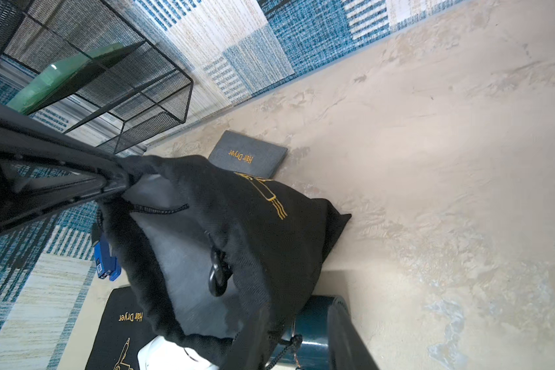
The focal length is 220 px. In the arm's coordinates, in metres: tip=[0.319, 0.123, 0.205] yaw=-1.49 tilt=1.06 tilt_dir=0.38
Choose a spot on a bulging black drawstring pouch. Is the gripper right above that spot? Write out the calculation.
Bulging black drawstring pouch: at (221, 242)
Where the gripper would land: (383, 328)
Error right in the image ≈ -0.060 m
Error up in the image ≈ 0.043 m
Image right, in the arm's axes = (cos(yaw), sin(yaw)) = (cos(-1.49), sin(-1.49)) = (0.081, -0.997)
Image up, in the arm's axes = (-sin(yaw), cos(yaw)) = (0.997, 0.081)
Move = error right · image right + error up · image up = -0.060 · (0.081, -0.997) + 0.043 · (0.997, 0.081) = (0.038, 0.063) m
New position = tip + move = (0.319, 0.123) + (0.038, 0.063) = (0.357, 0.186) m
Length of the move = √(0.038² + 0.063²) = 0.074 m
Lined up (within 0.02 m)? 0.074 ≥ 0.02, so no
